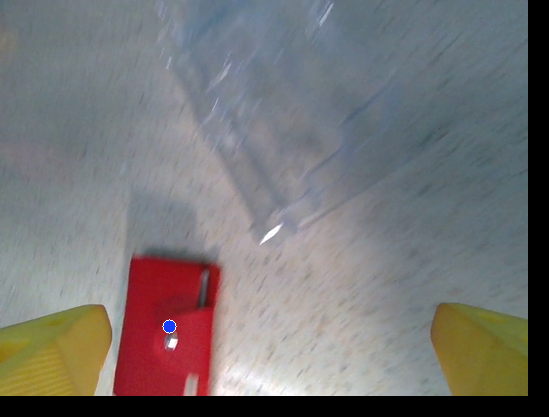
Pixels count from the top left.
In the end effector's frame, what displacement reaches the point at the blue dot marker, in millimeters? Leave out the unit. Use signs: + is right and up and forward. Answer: (-69, -106, 95)
